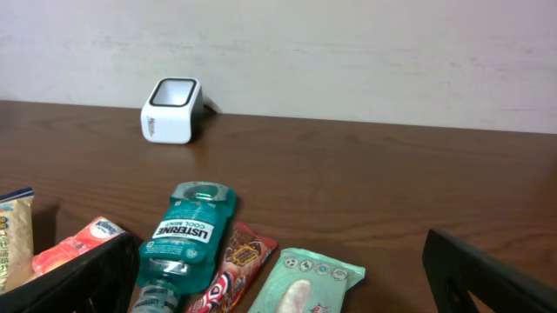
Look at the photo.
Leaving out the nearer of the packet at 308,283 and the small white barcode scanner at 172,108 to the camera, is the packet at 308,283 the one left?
no
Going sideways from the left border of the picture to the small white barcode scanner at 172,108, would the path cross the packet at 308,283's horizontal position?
no
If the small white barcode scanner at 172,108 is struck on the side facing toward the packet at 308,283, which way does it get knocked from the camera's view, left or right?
left
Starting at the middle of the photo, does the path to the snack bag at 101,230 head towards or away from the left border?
towards
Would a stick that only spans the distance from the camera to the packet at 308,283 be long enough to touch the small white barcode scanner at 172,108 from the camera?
no
